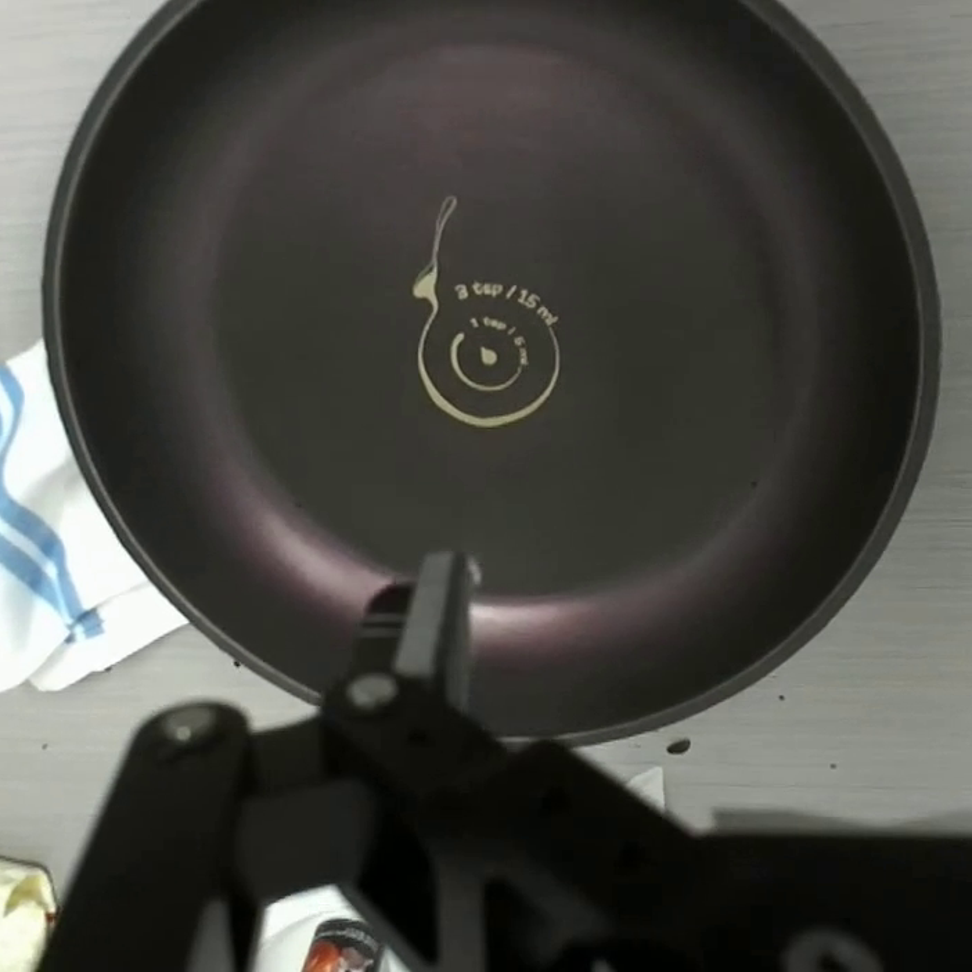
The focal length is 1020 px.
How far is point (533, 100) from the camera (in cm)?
36.4
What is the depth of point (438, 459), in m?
0.43
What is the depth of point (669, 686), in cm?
42.4
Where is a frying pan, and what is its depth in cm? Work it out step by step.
Position in the image: (492, 298)
Opposite edges: (50, 357), (935, 357)
Apparent size = 935 - 50 = 885 px
Real size ~ 31.5 cm
Depth = focal length * real size / apparent size = 1020 * 31.5 / 885 = 36.3 cm
